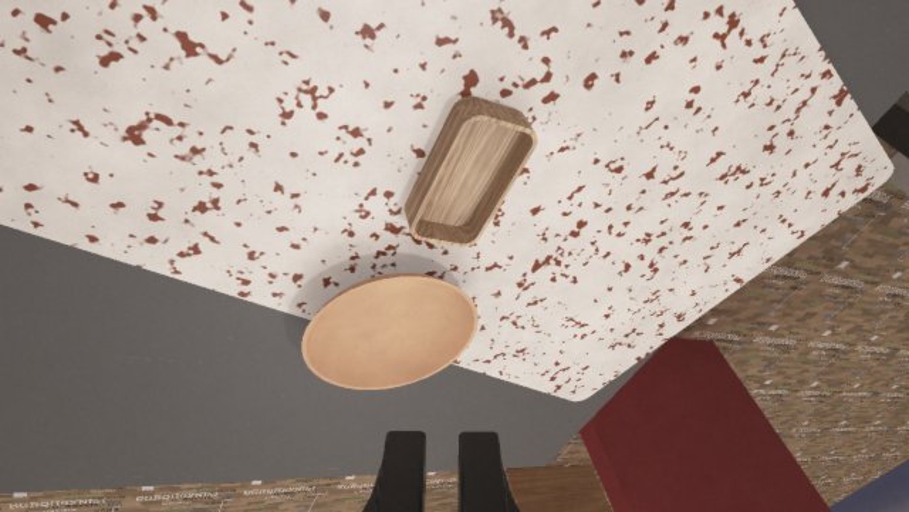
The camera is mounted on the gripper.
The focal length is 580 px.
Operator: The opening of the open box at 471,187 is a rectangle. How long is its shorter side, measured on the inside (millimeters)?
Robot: 45 mm
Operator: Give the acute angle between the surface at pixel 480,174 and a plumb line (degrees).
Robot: 90 deg
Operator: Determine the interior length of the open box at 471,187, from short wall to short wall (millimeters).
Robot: 89 mm
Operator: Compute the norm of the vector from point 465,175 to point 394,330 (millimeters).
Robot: 152 mm
